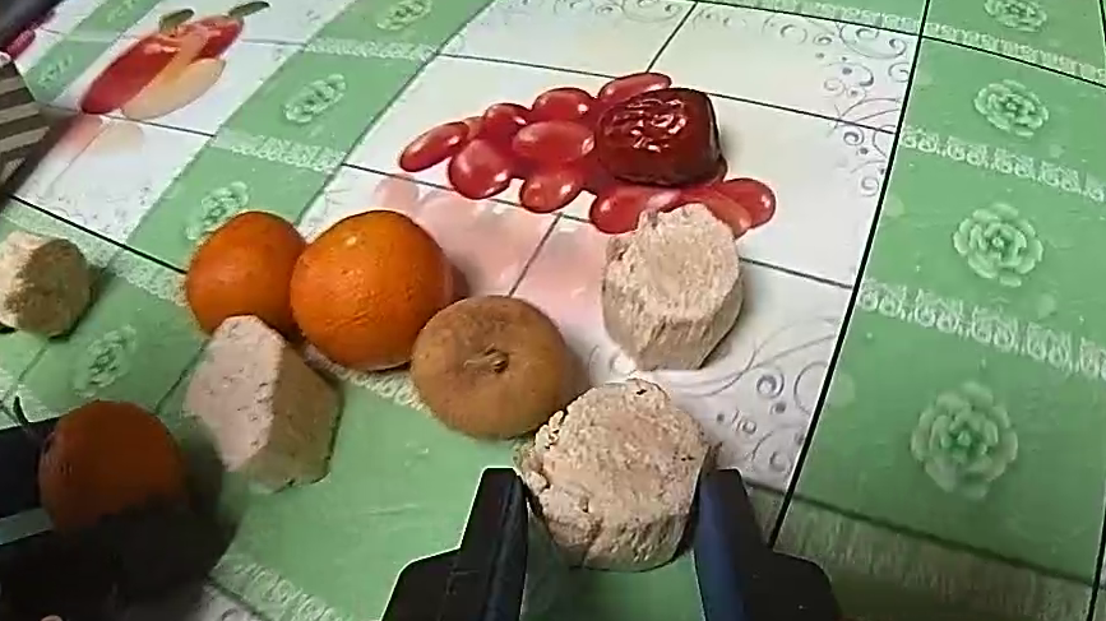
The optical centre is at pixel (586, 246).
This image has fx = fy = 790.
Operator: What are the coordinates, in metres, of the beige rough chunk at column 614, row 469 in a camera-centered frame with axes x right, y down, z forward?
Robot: [0.003, 0.026, 0.117]
